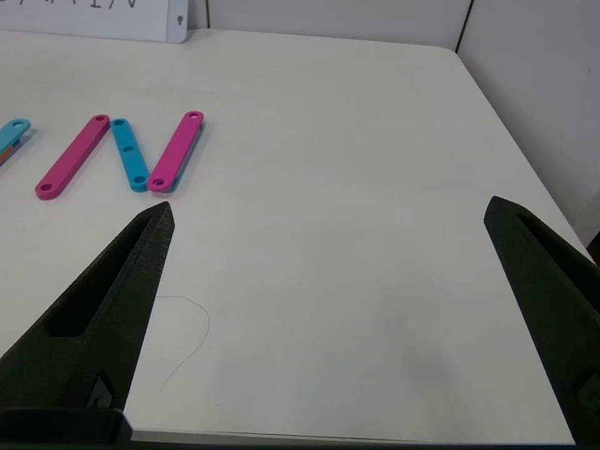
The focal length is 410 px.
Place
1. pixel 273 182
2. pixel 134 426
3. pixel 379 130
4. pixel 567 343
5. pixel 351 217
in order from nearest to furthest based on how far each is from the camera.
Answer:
pixel 567 343, pixel 134 426, pixel 351 217, pixel 273 182, pixel 379 130

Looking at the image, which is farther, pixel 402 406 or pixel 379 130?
pixel 379 130

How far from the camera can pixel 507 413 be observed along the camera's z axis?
0.725 feet

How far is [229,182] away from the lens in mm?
357

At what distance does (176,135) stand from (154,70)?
0.610ft

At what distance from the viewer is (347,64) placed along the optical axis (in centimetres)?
57.3

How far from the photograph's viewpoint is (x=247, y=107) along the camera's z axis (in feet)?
1.514

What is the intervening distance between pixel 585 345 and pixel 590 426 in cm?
1.6

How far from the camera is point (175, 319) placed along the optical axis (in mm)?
252

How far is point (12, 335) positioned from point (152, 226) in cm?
19.0

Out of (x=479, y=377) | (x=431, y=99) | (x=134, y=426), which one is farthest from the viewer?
(x=431, y=99)

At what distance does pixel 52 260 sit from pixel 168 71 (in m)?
0.324

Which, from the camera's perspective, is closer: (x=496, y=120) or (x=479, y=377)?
(x=479, y=377)

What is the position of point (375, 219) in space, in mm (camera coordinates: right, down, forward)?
(62, -5, 333)

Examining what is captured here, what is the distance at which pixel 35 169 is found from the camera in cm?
35.4

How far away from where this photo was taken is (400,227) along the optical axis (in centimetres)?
32.7

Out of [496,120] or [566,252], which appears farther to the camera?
[496,120]

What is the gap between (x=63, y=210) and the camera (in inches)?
12.49

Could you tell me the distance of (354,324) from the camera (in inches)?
10.16

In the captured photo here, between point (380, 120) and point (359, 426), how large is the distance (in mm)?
337

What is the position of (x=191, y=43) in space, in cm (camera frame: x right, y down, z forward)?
(-15.6, -26.1, 58.6)

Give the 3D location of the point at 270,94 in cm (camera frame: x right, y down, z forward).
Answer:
(-3.5, -15.7, 48.9)

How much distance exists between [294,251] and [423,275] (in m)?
0.095
